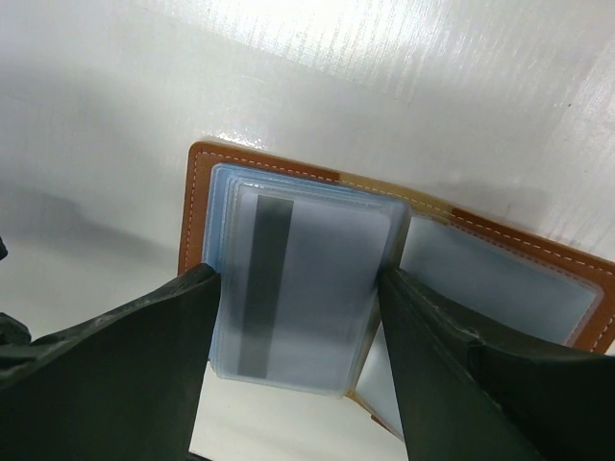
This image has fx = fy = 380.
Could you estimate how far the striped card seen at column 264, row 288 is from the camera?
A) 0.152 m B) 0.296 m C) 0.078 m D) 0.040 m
A)
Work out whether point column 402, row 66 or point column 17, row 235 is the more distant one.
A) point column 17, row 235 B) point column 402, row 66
A)
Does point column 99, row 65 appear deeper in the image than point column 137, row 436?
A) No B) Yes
B)
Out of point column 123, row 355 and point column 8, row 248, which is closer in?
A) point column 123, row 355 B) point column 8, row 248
A)
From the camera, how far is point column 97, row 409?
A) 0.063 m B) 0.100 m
A)
